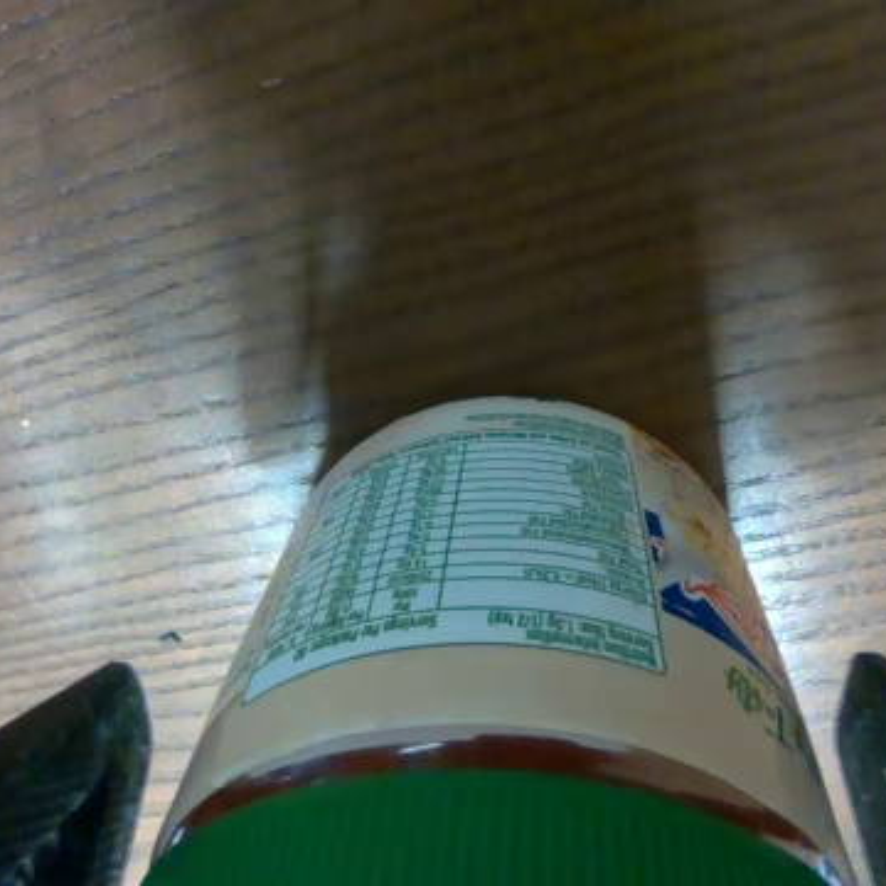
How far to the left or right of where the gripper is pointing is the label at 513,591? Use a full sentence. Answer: Seen from the wrist camera, the label at 513,591 is offset from the fingertips by 3mm right.
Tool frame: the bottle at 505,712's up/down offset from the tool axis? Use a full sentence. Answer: The up/down move of the end effector in its own frame that lines it up with the bottle at 505,712 is 26mm up.
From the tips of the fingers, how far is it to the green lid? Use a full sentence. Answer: The distance from the fingertips to the green lid is 41mm.
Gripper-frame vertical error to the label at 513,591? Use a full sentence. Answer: In the eye-in-hand camera, the up/down gap between the gripper's aim and the label at 513,591 is 28mm up.
